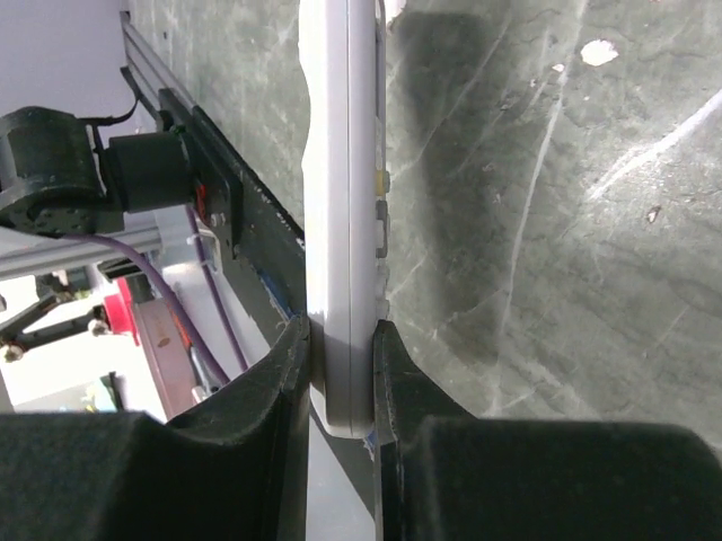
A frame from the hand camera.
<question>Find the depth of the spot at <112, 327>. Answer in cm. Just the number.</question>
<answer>131.0</answer>
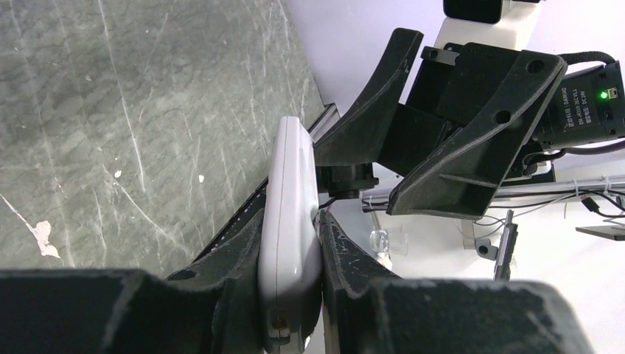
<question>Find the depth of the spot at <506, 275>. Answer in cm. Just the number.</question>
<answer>68.1</answer>
